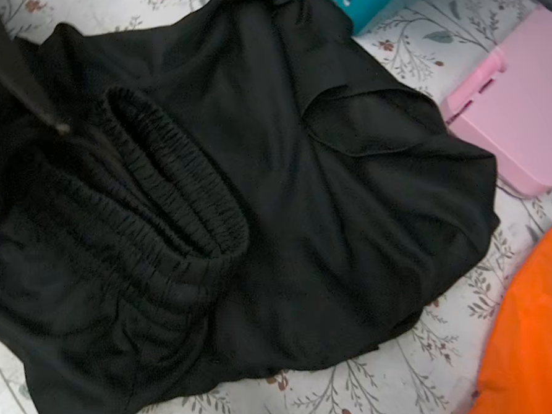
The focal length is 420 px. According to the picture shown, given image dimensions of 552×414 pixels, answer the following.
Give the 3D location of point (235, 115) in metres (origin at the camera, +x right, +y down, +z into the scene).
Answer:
(-0.033, -0.063, 0.313)

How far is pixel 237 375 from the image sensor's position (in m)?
0.250

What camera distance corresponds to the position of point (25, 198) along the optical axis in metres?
0.214

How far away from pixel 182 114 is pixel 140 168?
0.226 feet

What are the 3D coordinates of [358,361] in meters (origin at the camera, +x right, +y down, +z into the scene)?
(0.051, 0.096, 0.292)

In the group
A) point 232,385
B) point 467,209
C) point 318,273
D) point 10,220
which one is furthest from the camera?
point 467,209

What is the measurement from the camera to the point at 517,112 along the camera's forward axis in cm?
39.6

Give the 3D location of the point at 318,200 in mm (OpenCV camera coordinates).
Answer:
(26, -4, 312)

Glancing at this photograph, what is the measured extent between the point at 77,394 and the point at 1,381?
2.39 inches

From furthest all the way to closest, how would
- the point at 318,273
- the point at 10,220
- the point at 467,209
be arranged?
the point at 467,209 > the point at 318,273 > the point at 10,220

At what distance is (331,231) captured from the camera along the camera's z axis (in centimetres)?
30.5

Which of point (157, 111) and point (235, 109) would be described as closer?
point (157, 111)

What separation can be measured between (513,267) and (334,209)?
0.498ft

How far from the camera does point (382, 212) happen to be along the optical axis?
0.318 m

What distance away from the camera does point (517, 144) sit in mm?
379

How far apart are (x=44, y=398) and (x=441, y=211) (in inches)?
11.28

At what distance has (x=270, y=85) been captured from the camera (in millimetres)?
325

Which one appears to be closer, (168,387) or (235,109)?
(168,387)

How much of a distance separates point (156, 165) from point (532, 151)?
0.298 m

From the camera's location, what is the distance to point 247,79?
0.321 metres

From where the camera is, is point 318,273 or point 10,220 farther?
point 318,273

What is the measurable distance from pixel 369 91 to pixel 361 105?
0.037 ft

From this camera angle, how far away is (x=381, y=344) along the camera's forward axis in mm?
303
